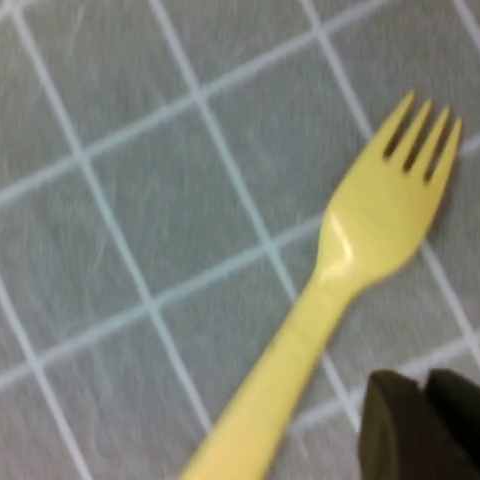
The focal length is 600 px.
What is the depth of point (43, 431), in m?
0.191
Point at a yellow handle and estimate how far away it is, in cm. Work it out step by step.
Position in the image: (237, 450)
Opposite edges: (247, 376), (294, 407)
Apparent span = √((294 - 247)² + (407 - 376)²) = 56 px
Real span ≈ 1.6 cm
Distance = focal length · real span / apparent span = 600 · 1.6 / 56 = 17.1 cm
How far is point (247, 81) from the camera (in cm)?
19.1
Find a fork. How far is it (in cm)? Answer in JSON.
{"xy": [381, 209], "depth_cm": 18.0}
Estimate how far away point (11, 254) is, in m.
0.194
